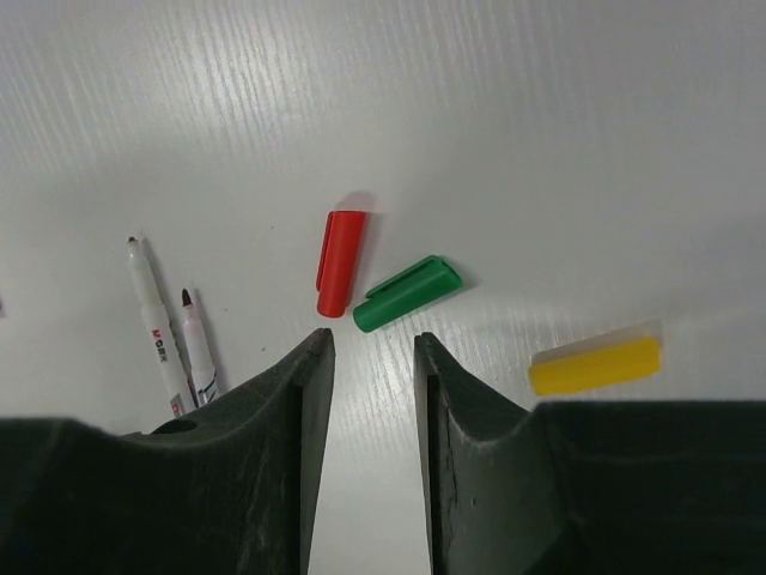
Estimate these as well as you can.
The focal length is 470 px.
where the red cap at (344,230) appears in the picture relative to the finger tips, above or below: Above.
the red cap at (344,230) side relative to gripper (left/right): Left.
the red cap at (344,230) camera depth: 16.8 cm.
